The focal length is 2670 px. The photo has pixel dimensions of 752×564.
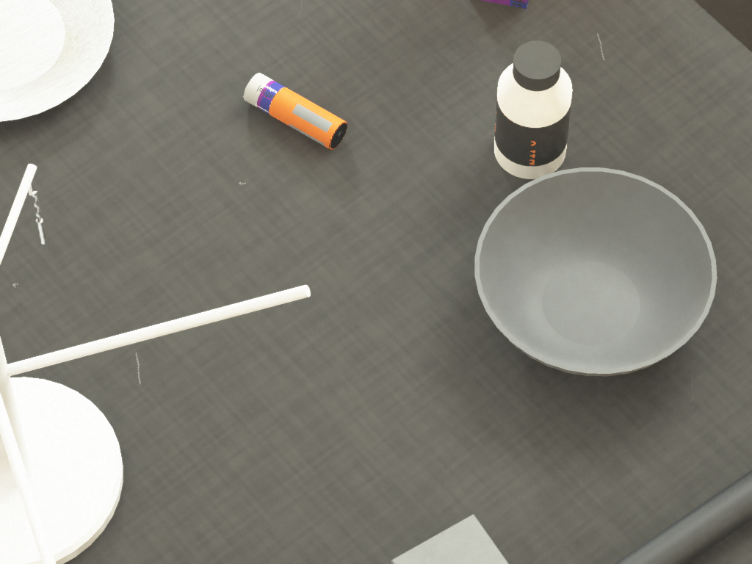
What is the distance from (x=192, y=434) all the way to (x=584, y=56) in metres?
0.384

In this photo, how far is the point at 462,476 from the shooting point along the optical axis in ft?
5.363

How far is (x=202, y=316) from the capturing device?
146.9cm

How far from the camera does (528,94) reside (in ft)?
5.513

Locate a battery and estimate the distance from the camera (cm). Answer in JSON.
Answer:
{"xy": [295, 111], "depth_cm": 175.2}

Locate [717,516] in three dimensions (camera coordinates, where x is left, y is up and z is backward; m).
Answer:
(-0.204, -0.140, -1.592)

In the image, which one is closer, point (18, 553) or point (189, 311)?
point (18, 553)

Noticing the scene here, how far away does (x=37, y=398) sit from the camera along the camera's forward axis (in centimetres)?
164.8

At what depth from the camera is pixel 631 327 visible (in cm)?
168.4

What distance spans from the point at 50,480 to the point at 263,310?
180mm

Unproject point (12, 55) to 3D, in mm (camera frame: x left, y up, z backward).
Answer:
(245, 152, -1796)

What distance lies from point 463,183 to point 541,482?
22.3 centimetres

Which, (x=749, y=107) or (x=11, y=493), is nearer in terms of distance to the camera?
(x=11, y=493)

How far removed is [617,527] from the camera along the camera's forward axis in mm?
1616

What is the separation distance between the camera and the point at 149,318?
5.556 feet

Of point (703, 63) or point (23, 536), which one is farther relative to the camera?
point (703, 63)

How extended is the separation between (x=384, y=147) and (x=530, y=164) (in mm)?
100

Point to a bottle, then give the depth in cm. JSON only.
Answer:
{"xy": [532, 112], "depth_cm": 168.6}

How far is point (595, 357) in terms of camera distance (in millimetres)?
1672
